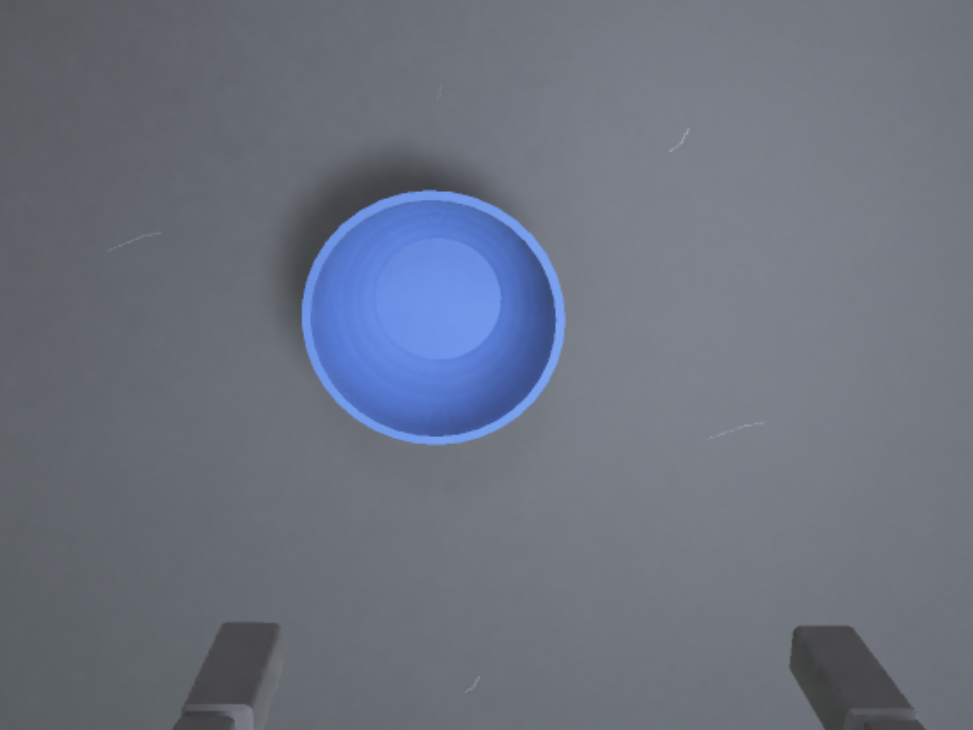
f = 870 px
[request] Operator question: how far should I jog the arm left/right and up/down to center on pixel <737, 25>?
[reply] Right: 84 mm; up: 97 mm.
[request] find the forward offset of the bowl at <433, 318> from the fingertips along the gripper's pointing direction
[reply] 213 mm.
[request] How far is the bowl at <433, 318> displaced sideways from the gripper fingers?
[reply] Left: 21 mm.
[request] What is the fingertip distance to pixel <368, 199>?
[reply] 224 mm.
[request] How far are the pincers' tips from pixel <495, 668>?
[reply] 275 mm.
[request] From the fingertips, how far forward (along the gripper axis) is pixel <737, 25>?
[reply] 210 mm.
